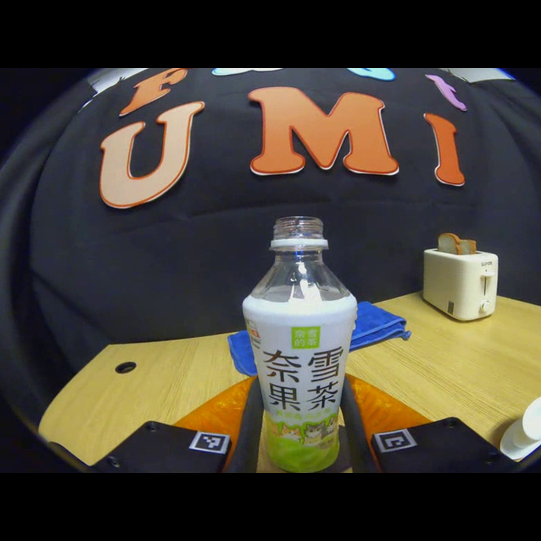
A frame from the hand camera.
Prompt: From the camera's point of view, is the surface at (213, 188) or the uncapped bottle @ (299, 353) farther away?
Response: The surface at (213, 188)

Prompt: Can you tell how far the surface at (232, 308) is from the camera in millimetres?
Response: 539 mm

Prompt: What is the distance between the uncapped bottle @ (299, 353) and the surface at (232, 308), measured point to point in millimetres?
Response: 466 mm

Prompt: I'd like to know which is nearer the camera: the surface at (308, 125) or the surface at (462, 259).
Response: The surface at (462, 259)

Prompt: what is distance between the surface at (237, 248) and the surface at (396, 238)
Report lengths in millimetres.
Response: 436 mm

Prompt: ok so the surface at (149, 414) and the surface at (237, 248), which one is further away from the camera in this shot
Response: The surface at (237, 248)

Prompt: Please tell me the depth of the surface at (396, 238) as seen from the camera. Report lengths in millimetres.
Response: 548 mm

